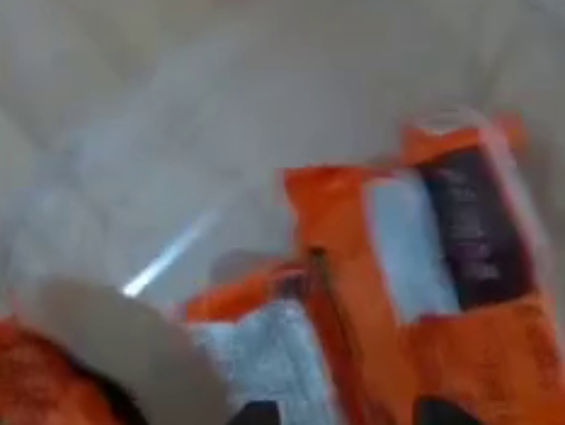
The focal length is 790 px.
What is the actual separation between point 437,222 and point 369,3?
0.053 metres

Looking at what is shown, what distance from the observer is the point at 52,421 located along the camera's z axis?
0.486 feet

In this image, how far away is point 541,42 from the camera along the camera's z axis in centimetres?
16.2

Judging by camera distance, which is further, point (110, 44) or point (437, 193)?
point (110, 44)

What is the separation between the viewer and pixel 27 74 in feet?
0.602

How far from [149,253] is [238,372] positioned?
41 millimetres

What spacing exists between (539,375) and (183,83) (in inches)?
3.76

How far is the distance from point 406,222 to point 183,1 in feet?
0.239

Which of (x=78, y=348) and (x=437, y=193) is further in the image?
(x=78, y=348)

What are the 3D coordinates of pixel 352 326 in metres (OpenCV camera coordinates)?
(0.013, 0.021, 0.145)

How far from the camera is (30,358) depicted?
149 mm

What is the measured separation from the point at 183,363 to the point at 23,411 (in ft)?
0.126

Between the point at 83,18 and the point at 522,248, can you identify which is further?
the point at 83,18

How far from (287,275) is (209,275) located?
2.6 cm

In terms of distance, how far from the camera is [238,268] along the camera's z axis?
0.567 feet

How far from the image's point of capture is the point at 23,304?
7.18 inches

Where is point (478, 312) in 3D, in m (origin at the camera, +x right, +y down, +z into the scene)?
(0.034, 0.018, 0.139)

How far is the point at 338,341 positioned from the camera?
0.148 metres

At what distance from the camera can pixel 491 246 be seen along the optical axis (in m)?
0.139

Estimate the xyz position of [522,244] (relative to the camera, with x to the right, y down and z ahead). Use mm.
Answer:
(42, 6, 139)

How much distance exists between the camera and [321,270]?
149 millimetres
